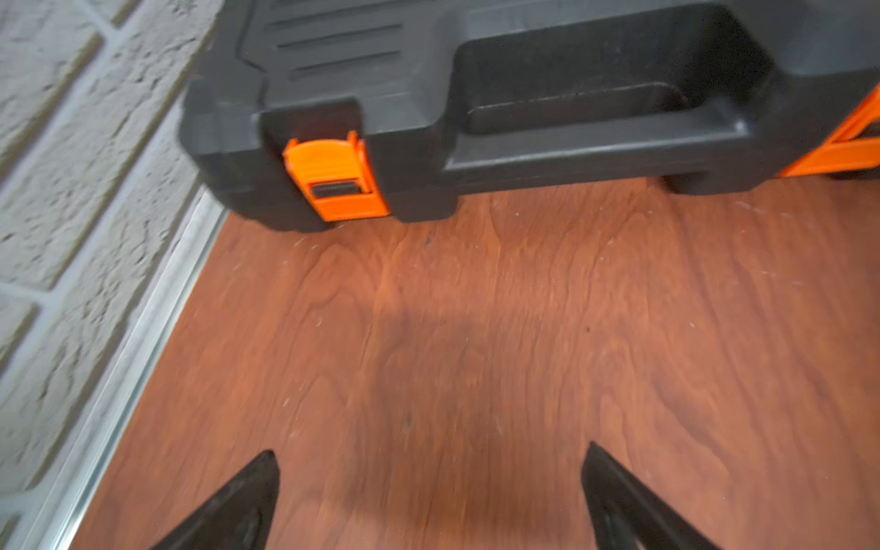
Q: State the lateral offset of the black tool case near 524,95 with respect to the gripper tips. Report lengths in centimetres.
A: 5.1 cm right
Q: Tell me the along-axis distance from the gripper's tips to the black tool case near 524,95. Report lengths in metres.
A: 0.129 m
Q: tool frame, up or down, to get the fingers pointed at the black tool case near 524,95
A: up
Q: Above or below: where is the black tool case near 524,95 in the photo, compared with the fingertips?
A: above
